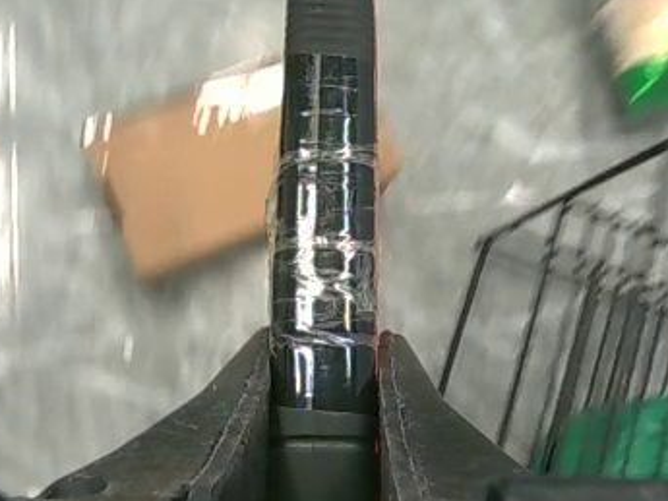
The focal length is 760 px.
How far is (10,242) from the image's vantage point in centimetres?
49.7

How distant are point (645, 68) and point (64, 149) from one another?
395 mm

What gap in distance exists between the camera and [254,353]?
129mm

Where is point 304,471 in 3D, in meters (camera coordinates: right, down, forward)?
(-0.004, 0.032, 0.111)

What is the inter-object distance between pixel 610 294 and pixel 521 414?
11.6 centimetres

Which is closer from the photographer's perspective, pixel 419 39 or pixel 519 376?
pixel 519 376

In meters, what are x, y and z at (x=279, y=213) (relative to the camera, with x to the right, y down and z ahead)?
(-0.009, -0.006, 0.126)

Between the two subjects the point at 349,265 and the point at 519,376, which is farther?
the point at 519,376

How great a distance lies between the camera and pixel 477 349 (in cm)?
53.8

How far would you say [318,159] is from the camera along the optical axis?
0.415ft

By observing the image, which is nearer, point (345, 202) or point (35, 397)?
point (345, 202)

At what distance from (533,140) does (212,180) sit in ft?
0.828

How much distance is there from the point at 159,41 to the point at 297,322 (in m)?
0.464

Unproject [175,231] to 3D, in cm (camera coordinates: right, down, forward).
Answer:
(-9.5, -1.2, 46.2)

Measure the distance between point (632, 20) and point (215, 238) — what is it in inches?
12.66

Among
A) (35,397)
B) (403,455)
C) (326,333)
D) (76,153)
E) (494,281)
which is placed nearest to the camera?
(403,455)

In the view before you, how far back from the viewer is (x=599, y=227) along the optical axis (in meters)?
0.572

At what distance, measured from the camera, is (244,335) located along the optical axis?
0.512 m

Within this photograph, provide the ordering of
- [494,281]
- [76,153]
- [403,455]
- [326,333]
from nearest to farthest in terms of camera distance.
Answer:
1. [403,455]
2. [326,333]
3. [76,153]
4. [494,281]

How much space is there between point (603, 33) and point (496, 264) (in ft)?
0.699

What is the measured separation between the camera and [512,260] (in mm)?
555

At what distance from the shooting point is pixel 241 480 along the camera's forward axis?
0.289 ft

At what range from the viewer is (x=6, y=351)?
0.485 m
